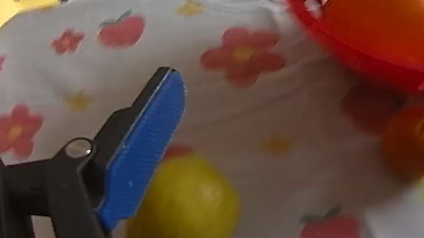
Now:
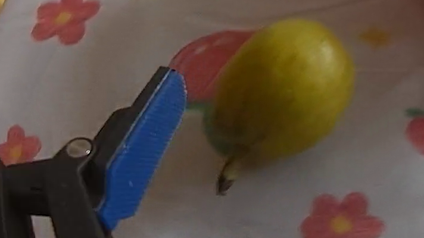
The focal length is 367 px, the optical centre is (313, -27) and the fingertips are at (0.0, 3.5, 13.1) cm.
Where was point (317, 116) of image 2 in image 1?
out of view
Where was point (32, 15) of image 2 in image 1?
out of view
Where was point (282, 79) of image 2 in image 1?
[165, 220]
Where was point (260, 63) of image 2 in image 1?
[148, 205]
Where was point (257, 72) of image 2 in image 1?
[147, 212]
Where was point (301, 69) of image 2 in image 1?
[180, 212]
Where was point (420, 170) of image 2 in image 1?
out of view
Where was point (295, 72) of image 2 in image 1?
[175, 215]
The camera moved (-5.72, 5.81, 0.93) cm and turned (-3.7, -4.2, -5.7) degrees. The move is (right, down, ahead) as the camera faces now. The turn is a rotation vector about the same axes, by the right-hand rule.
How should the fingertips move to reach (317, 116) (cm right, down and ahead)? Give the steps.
Match in image 1: out of view, so can't triangulate
Depth: about 13.7 cm
Right of the camera: about 0.2 cm
Down from the camera: about 5.6 cm
From the fingertips = (right, down, depth) - fingertips = (0.2, 5.6, 13.7) - (0.0, 3.5, 13.1) = (0.2, 2.1, 0.6) cm
Between the fingers? no
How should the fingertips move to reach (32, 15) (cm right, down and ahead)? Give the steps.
Match in image 1: out of view, so can't triangulate
Depth: about 21.3 cm
Right of the camera: about -20.9 cm
Down from the camera: about 3.1 cm
From the fingertips = (right, down, depth) - fingertips = (-20.9, 3.1, 21.3) - (0.0, 3.5, 13.1) = (-20.9, -0.4, 8.2) cm
Between the fingers? no
